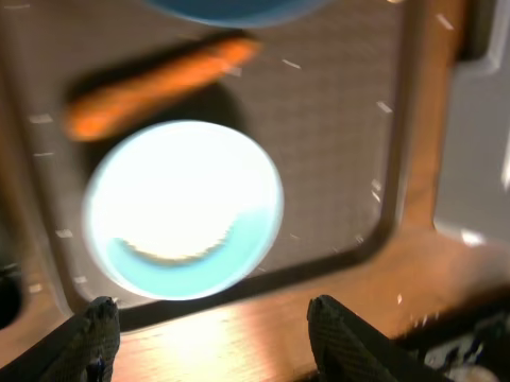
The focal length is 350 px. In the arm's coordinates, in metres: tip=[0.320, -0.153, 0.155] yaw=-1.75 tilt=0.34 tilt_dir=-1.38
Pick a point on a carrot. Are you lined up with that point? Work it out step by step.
Carrot: pixel (115, 106)
Going straight down, the gripper lands at: (139, 170)
Offset right in the image ≈ -0.013 m
Offset up in the image ≈ 0.044 m
Image right, in the arm's axes = (cos(yaw), sin(yaw)) = (cos(-1.75), sin(-1.75)) = (-0.178, -0.984)
Image up, in the arm's axes = (-sin(yaw), cos(yaw)) = (0.984, -0.178)
Move = offset right × image right + offset up × image up = -0.013 × (-0.178, -0.984) + 0.044 × (0.984, -0.178) = (0.046, 0.005) m
Goal = tip + move = (0.320, -0.153) + (0.046, 0.005) = (0.366, -0.148) m
Distance to move = √(0.046² + 0.005²) = 0.046 m
Lined up (within 0.02 m)? 0.046 ≥ 0.02, so no
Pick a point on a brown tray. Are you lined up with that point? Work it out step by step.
Brown tray: pixel (316, 100)
Going straight down, the gripper lands at: (139, 170)
Offset right in the image ≈ 0.138 m
Offset up in the image ≈ 0.043 m
Image right, in the arm's axes = (cos(yaw), sin(yaw)) = (cos(-1.75), sin(-1.75)) = (-0.178, -0.984)
Image up, in the arm's axes = (-sin(yaw), cos(yaw)) = (0.984, -0.178)
Move = offset right × image right + offset up × image up = 0.138 × (-0.178, -0.984) + 0.043 × (0.984, -0.178) = (0.018, -0.143) m
Goal = tip + move = (0.320, -0.153) + (0.018, -0.143) = (0.338, -0.296) m
Distance to move = √(0.018² + (-0.143)²) = 0.144 m
Lined up (within 0.02 m)? 0.144 ≥ 0.02, so no
